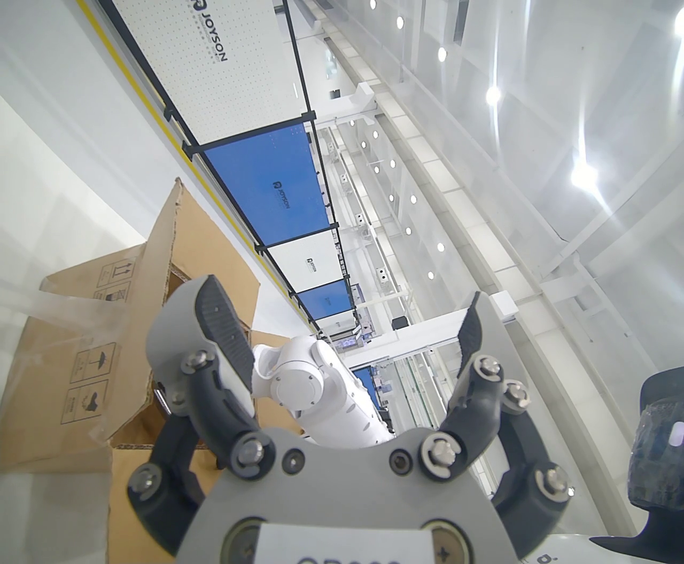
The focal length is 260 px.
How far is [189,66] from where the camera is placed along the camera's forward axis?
1.708 m

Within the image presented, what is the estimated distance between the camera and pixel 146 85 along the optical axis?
1.741 metres

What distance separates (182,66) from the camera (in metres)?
1.695

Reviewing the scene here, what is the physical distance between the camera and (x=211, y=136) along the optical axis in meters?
2.127

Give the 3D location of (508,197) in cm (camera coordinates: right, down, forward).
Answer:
(288.2, -150.1, 445.6)

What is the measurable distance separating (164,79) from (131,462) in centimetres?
249.5

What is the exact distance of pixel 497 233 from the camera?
494.5cm

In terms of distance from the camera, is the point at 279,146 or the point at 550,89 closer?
the point at 279,146

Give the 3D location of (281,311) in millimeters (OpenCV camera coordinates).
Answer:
(-932, 422, 3694)

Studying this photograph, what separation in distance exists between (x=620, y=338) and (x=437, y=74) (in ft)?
18.455

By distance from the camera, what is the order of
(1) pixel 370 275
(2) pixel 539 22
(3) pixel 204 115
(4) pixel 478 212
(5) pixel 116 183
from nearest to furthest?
(5) pixel 116 183
(3) pixel 204 115
(2) pixel 539 22
(4) pixel 478 212
(1) pixel 370 275

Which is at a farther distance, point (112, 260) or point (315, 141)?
point (315, 141)

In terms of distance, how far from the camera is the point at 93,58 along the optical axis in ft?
4.196

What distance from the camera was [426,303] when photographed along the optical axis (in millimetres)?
6393

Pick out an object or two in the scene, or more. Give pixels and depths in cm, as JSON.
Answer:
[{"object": "box", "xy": [80, 342], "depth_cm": 25.0}]

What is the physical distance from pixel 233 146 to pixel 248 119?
0.272 meters

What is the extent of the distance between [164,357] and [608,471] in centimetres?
565.9

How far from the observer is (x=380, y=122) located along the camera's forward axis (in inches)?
272.53
